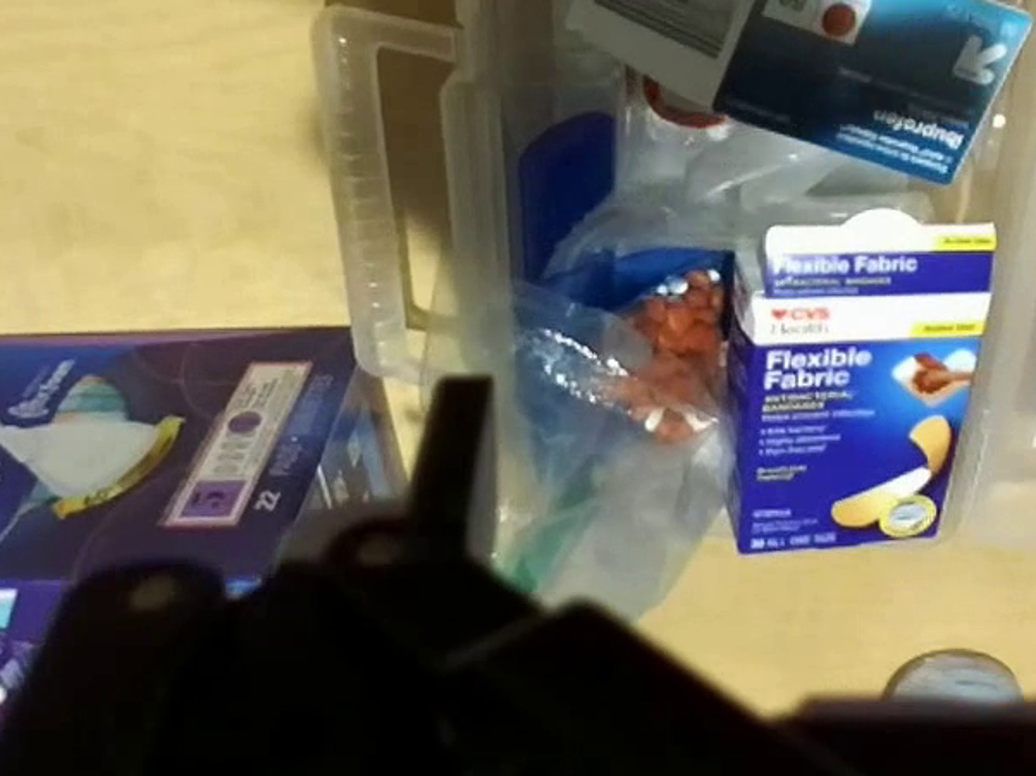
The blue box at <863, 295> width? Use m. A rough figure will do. About 0.08 m across.
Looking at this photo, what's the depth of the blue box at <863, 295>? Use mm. Roughly 384 mm.
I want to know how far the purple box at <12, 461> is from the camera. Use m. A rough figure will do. About 0.43 m.
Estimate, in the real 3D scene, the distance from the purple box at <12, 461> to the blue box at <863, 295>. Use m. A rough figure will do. My estimate is 0.29 m.
